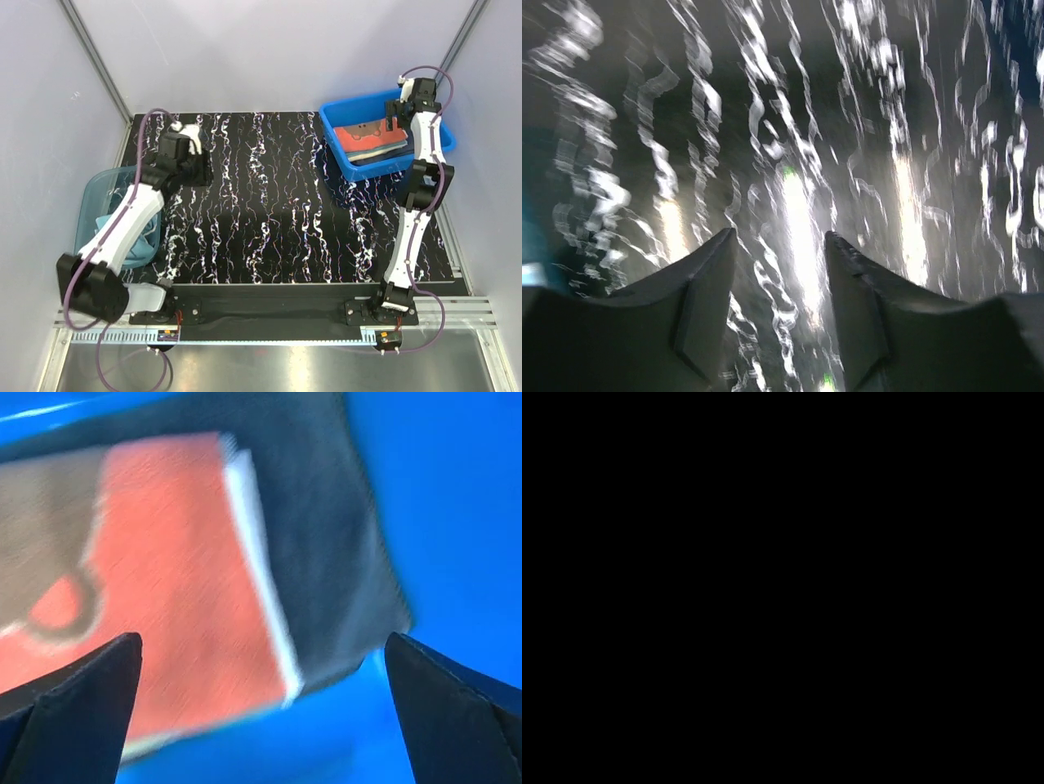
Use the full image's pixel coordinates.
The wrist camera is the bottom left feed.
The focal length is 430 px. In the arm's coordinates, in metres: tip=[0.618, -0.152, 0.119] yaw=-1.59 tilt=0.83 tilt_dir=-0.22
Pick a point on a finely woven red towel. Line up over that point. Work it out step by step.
Finely woven red towel: pixel (165, 595)
Spot straight below the gripper: (244, 627)
Error right in the image ≈ -0.033 m
Error up in the image ≈ 0.013 m
Image right, in the arm's axes = (cos(yaw), sin(yaw)) = (cos(-1.59), sin(-1.59)) = (-0.019, -1.000)
Image up, in the arm's axes = (-sin(yaw), cos(yaw)) = (1.000, -0.019)
Move = error right · image right + error up · image up = -0.033 · (-0.019, -1.000) + 0.013 · (1.000, -0.019) = (0.014, 0.033) m
New position = tip + move = (0.618, -0.152) + (0.014, 0.033) = (0.632, -0.119) m
Distance to move = √(0.014² + 0.033²) = 0.036 m
Already lined up (within 0.02 m)? 0.036 ≥ 0.02, so no
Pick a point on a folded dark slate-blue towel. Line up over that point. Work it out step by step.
Folded dark slate-blue towel: pixel (339, 540)
Spot straight below the gripper: (244, 627)
Error right in the image ≈ 0.058 m
Error up in the image ≈ 0.039 m
Image right, in the arm's axes = (cos(yaw), sin(yaw)) = (cos(-1.59), sin(-1.59)) = (-0.019, -1.000)
Image up, in the arm's axes = (-sin(yaw), cos(yaw)) = (1.000, -0.019)
Move = error right · image right + error up · image up = 0.058 · (-0.019, -1.000) + 0.039 · (1.000, -0.019) = (0.038, -0.059) m
New position = tip + move = (0.618, -0.152) + (0.038, -0.059) = (0.656, -0.211) m
Distance to move = √(0.038² + (-0.059)²) = 0.070 m
Already lined up (within 0.02 m)? 0.070 ≥ 0.02, so no
